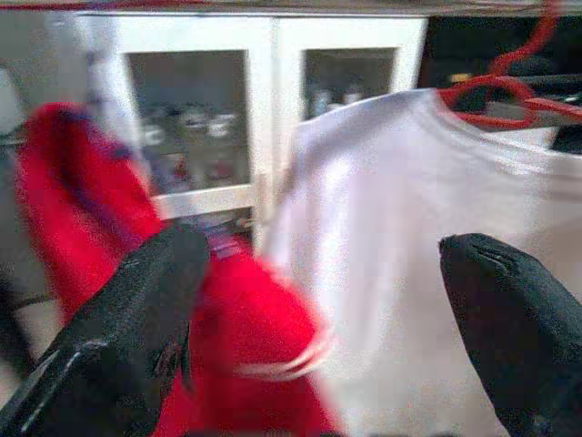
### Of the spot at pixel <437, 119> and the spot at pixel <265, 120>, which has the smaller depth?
The spot at pixel <437, 119>

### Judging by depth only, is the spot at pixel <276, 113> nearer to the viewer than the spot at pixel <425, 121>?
No

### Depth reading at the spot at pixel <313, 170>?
38.3 centimetres

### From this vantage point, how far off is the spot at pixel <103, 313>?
6.3 centimetres

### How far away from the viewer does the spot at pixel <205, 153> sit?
91.3 centimetres

